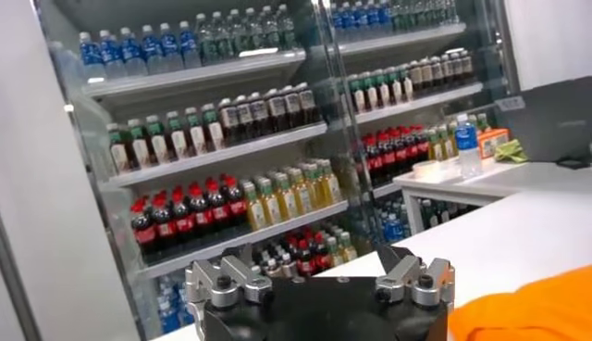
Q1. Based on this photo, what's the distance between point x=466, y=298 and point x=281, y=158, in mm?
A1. 1274 mm

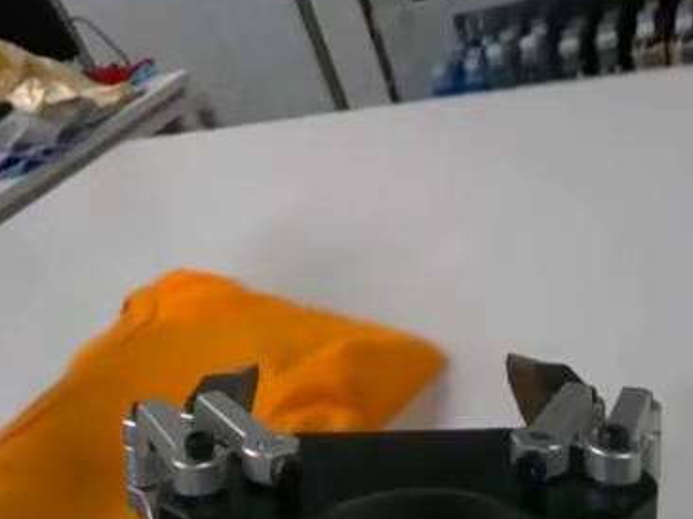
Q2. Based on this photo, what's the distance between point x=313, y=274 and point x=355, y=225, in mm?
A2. 61 mm

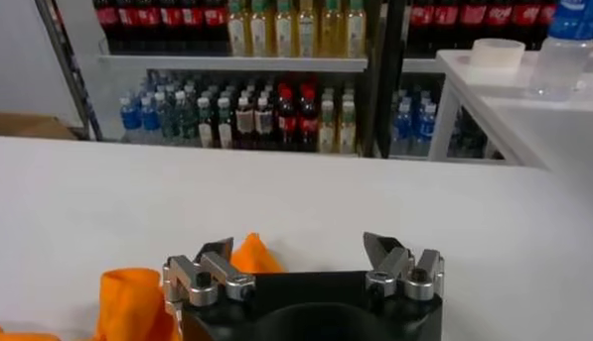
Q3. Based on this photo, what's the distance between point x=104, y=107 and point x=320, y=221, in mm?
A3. 1138 mm

